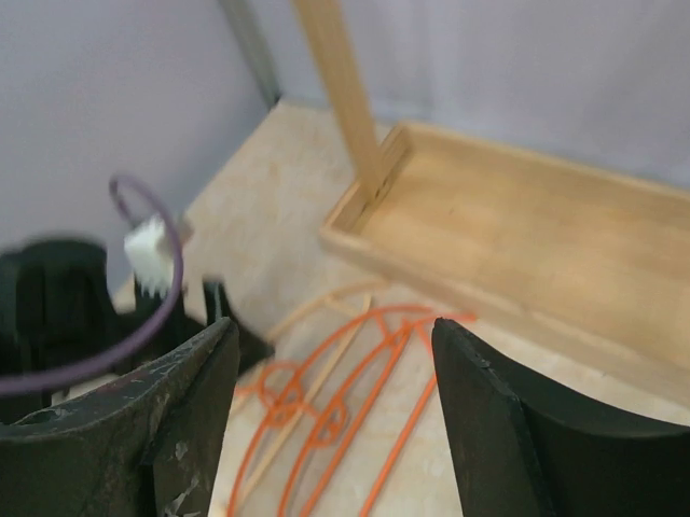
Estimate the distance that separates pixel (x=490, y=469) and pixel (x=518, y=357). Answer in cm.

48.1 centimeters

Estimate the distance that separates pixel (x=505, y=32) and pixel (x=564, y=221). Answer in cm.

25.9 centimeters

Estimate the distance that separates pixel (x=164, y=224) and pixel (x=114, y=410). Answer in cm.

37.0 centimeters

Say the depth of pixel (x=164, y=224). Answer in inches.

16.5 inches

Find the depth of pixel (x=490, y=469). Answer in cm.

9.2 centimeters

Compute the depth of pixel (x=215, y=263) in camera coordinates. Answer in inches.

28.2 inches

